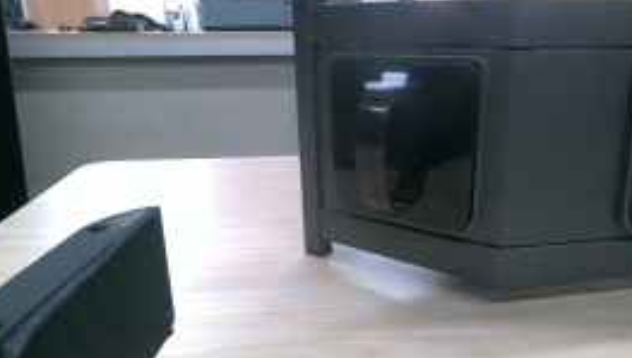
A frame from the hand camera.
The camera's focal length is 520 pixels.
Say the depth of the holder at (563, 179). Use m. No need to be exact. 0.19
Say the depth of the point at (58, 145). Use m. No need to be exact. 1.61
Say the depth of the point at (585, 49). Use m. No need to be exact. 0.18
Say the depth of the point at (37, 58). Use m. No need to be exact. 1.55
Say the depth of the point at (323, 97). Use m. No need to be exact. 0.23
